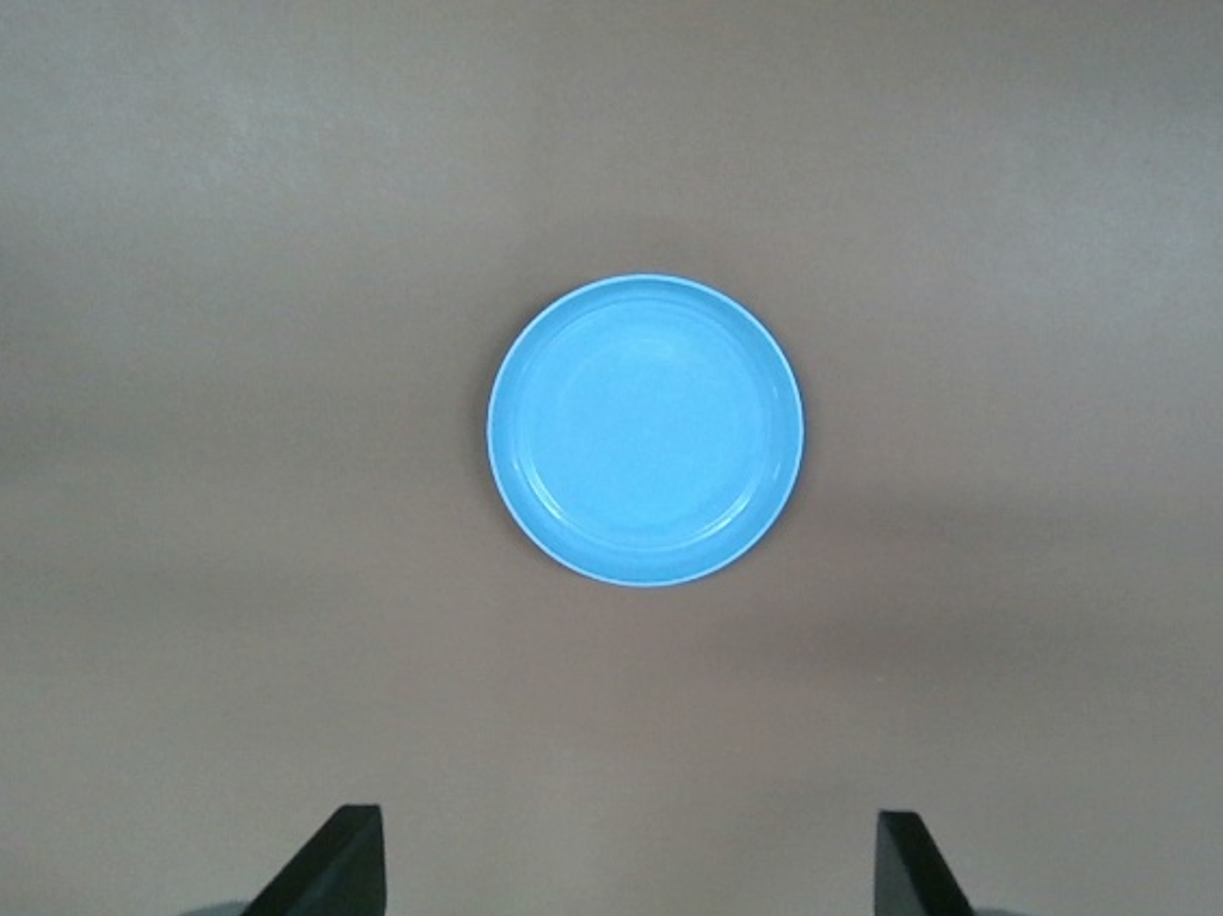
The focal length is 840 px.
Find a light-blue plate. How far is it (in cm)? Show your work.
Pixel: (647, 405)
Endpoints: (489, 429), (802, 429)
Size in pixels = 802 - 489 = 313 px
Physical size ≈ 19.8 cm
Distance from the camera = focal length * physical size / size in pixels = 840 * 19.8 / 313 = 53.1 cm
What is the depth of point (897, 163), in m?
0.515
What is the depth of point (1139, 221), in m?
0.535
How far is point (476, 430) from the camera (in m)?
0.538
